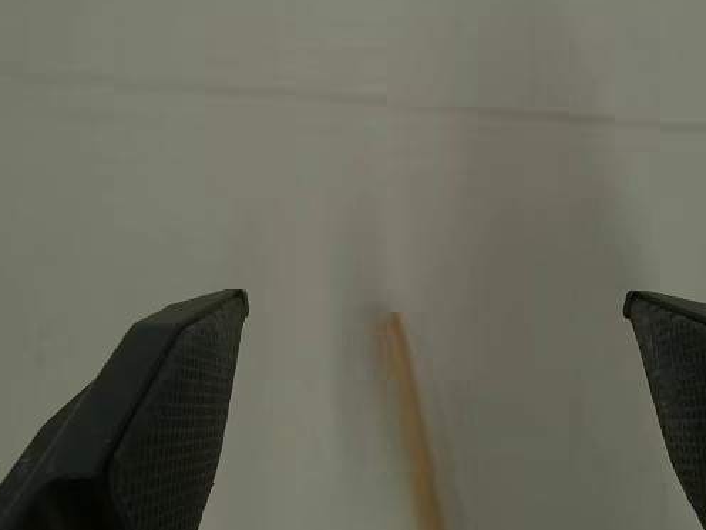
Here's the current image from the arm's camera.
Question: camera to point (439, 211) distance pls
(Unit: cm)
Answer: 21.9 centimetres from the camera.

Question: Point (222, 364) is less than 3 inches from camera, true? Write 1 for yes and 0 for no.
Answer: 0

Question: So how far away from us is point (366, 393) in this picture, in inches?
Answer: It's 7.4 inches away.

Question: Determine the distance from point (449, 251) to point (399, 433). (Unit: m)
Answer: Roughly 0.070 metres.

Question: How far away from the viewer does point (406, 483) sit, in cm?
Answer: 17.3 centimetres, roughly.

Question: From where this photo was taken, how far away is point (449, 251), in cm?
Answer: 21.0 centimetres from the camera.

